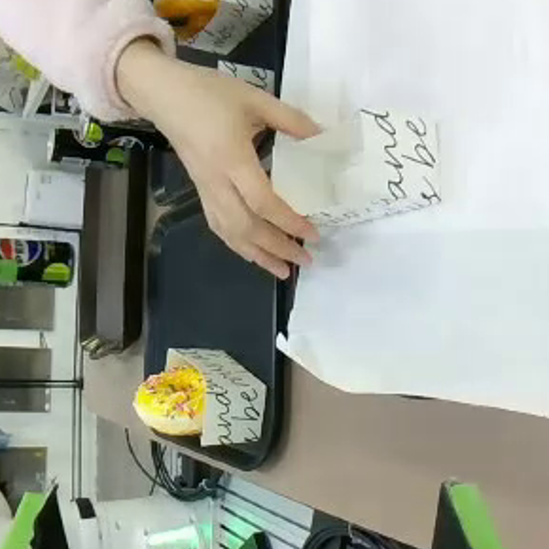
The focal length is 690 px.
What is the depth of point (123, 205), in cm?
98.7
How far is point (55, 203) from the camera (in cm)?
388.8
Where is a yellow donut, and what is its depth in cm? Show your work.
Pixel: (167, 402)
Endpoints: (169, 370), (169, 434)
Size in the image = 434 - 370 = 64 px
Real size ≈ 5.7 cm
Distance from the camera = focal length · real size / size in the image = 690 · 5.7 / 64 = 61.5 cm
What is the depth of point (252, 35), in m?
0.626
